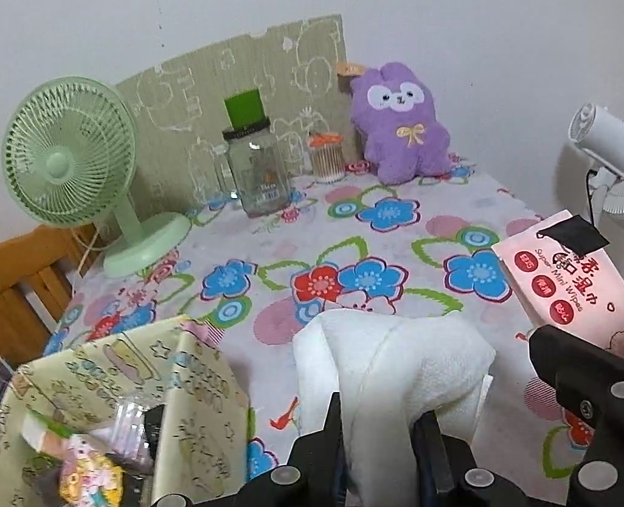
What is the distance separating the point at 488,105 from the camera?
2.090 feet

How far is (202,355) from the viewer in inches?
8.59

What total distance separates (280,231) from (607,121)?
59.6 centimetres

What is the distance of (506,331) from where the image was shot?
0.269 m

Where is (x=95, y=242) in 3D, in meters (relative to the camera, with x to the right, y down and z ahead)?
(-0.449, -0.038, 0.681)

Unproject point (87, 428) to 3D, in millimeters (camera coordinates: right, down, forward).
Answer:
(-210, 142, 265)

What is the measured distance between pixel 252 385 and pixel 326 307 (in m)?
0.101

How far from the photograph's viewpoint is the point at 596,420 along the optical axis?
0.060 meters

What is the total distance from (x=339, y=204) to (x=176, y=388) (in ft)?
1.308

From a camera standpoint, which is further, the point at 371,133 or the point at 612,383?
the point at 371,133

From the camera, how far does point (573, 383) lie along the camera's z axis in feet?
0.235

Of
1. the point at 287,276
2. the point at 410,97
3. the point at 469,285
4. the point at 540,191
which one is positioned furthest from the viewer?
the point at 540,191

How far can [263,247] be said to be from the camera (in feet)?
1.594

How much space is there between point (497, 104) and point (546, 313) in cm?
68.6

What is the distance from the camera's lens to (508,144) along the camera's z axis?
68.0cm

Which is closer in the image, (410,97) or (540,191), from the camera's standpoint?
(410,97)

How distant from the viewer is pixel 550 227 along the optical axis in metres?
0.115

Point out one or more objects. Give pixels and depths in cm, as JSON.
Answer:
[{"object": "white cloth", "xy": [392, 365], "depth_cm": 9.2}, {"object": "bench", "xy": [277, 237], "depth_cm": 49.8}, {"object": "pale yellow fabric basket", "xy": [204, 371], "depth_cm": 21.3}]
